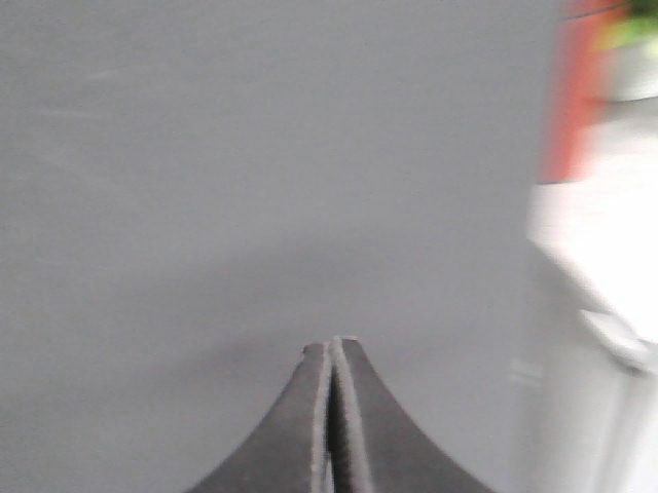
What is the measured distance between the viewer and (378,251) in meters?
0.285

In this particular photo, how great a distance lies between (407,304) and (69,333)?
0.190m

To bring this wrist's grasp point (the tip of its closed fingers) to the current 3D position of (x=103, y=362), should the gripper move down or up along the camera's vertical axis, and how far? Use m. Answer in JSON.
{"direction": "down", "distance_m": 0.039}

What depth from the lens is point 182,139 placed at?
9.68 inches

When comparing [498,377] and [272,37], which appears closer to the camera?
[272,37]

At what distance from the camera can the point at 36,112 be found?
23.2cm

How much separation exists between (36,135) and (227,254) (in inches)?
4.13

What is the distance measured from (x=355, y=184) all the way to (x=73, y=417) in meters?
0.213

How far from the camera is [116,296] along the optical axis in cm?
27.0

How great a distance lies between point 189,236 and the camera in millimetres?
264

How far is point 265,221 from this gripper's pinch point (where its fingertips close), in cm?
16.0

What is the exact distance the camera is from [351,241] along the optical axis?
28.1 cm

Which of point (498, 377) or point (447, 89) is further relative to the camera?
point (498, 377)

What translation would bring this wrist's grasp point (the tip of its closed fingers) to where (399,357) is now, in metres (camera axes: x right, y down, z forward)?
(0.041, 0.045, 0.199)

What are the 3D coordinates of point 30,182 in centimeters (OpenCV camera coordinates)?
(-14.5, -2.6, 24.3)

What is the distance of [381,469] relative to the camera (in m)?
0.066

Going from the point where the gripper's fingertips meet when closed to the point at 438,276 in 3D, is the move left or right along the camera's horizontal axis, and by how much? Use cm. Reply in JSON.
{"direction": "right", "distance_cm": 6.2}

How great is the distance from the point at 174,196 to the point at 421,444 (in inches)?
8.31

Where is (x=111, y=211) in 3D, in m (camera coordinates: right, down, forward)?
(-0.111, -0.012, 0.254)

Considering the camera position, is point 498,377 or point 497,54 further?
point 498,377

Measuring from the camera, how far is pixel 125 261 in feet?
0.867

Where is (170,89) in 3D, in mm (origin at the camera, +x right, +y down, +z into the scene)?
(-76, -68, 236)

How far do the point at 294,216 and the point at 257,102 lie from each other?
0.204 feet

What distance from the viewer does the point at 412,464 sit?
6.7cm

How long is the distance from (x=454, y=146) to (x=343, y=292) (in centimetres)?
10.3
